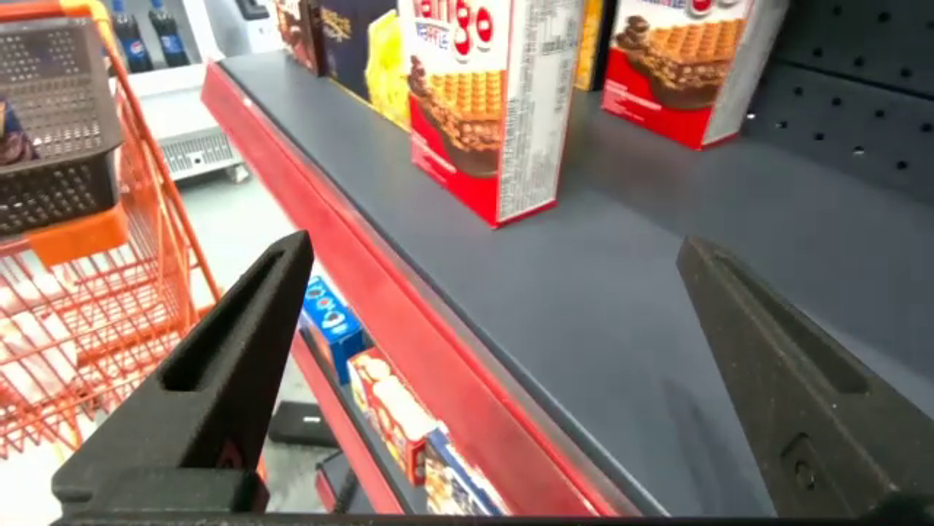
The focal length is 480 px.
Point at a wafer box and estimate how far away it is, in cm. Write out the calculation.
Location: (689, 44)
Edge pixels: (609, 58), (759, 76)
Apparent size = √((759 - 609)² + (76 - 58)²) = 151 px
Physical size ≈ 11.3 cm
Distance = focal length × physical size / apparent size = 480 × 11.3 / 151 = 35.9 cm
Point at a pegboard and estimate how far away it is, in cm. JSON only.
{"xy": [857, 38], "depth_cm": 31.9}
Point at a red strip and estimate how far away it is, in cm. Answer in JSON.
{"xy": [543, 487], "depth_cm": 18.5}
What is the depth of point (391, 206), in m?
0.291
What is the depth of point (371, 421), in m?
0.524
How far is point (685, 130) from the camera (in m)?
0.367
